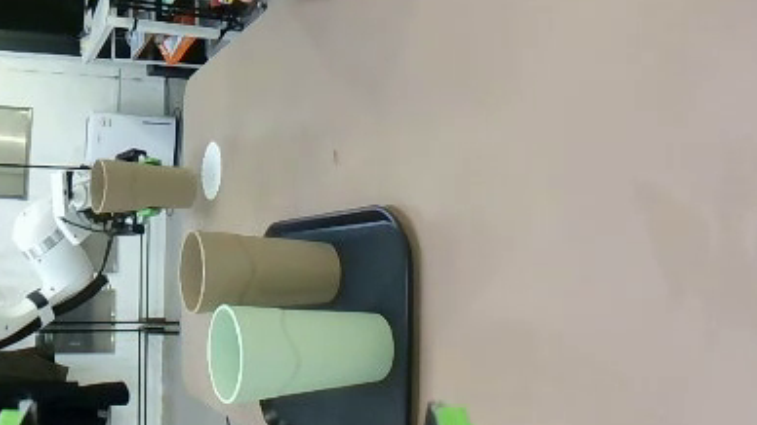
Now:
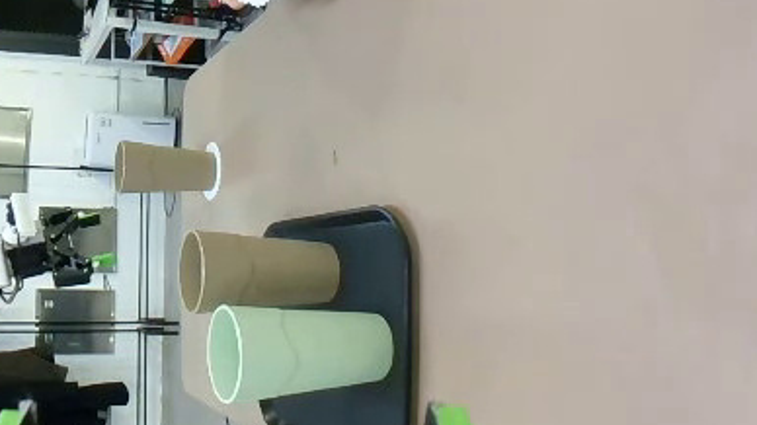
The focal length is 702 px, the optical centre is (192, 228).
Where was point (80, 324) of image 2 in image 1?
[81, 324]
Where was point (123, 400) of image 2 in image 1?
[124, 400]
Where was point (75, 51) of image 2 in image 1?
[75, 51]
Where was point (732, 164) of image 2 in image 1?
[734, 164]
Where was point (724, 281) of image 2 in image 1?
[726, 281]
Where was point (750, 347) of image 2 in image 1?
[751, 348]
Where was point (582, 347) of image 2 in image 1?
[583, 348]
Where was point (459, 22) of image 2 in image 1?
[460, 21]
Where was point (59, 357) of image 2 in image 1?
[60, 357]
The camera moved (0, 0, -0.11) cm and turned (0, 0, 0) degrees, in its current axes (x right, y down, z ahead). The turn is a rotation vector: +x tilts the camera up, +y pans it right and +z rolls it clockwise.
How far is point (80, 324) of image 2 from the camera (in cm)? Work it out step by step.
Same point in image 1: (81, 324)
Lens distortion: small
Corrected for the turn = (81, 324) rotated by (0, 0, 0) degrees = (81, 324)
Shift in x = 81 - 80 = 1 px, too small to triangulate
Depth by eye ≈ 453.3 cm
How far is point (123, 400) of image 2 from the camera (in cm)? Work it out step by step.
Same point in image 1: (124, 400)
Lens distortion: small
Corrected for the turn = (124, 400) rotated by (0, 0, 0) degrees = (124, 400)
Shift in x = 124 - 123 = 1 px, too small to triangulate
Depth by eye ≈ 440.1 cm
